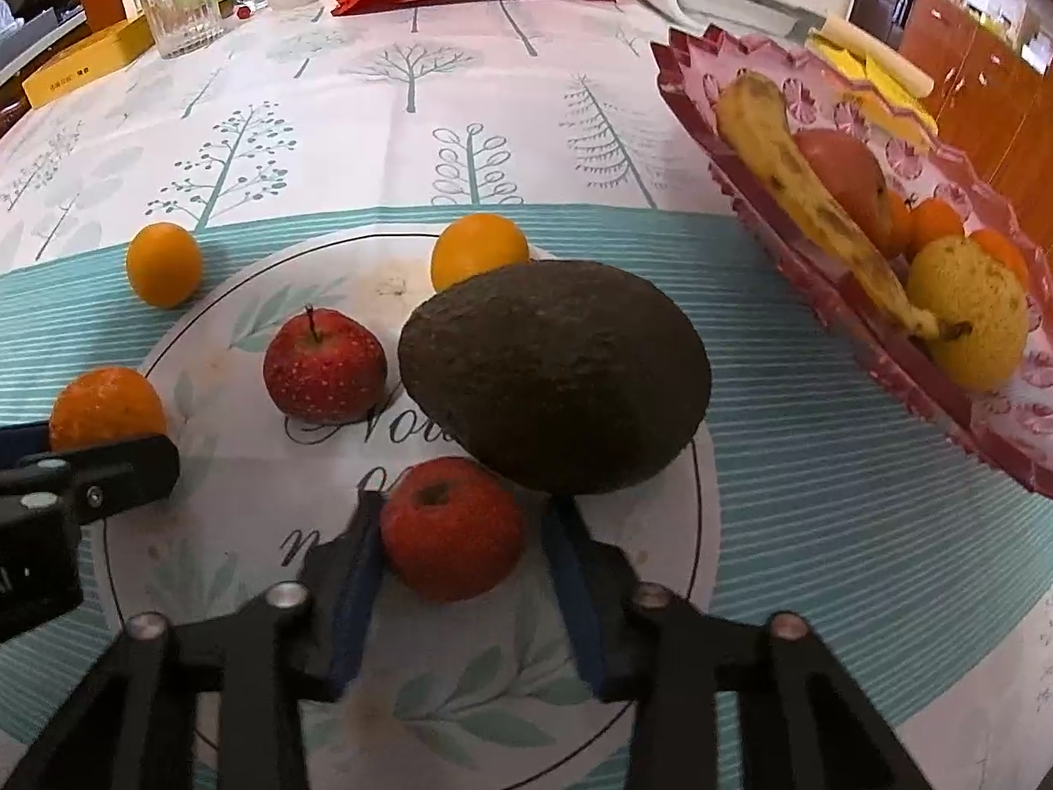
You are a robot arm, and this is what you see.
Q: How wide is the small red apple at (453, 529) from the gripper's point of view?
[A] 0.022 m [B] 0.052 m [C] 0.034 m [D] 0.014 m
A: [C]
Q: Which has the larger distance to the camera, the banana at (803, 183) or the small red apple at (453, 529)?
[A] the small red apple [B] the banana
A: [B]
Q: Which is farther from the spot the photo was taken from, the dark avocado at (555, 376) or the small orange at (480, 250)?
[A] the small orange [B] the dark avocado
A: [A]
